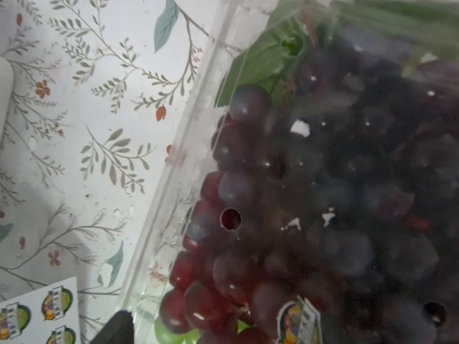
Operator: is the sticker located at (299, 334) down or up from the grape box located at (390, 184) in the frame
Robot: down
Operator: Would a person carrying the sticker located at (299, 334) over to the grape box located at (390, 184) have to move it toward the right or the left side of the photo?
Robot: right
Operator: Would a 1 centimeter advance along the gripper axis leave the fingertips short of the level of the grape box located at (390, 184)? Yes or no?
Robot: yes
